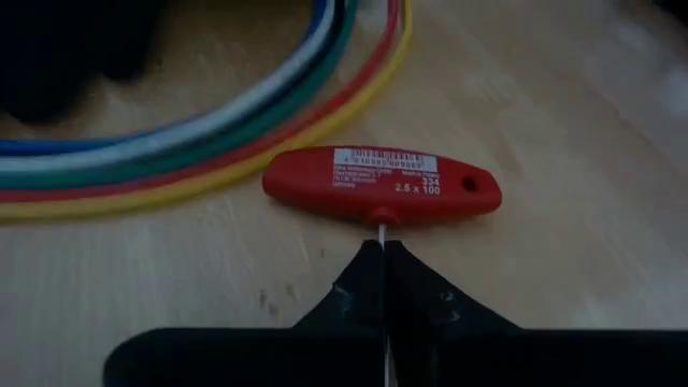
I'd like the distance from the camera to the spot at <46, 135>. I need it in metres. Roughly is fine.

0.12

Taking 0.3 m as the threshold, is the spot at <361, 126> beyond it from the camera? Answer yes or no.

No.

Report the point-to-point distance between the spot at <84, 191> and the spot at <410, 174>. I need it in metres. Roughly is fine.

0.10

Is the spot at <323, 217> more distant from the camera than 0.07 m? Answer yes or no.

Yes.

What's the depth of the spot at <84, 191> in this frame (metres)? Roughly is fine.

0.11

Find the real distance, not the image one, between the spot at <46, 135> and the spot at <323, 217>. I need it in metres. Roughly is fine.

0.10

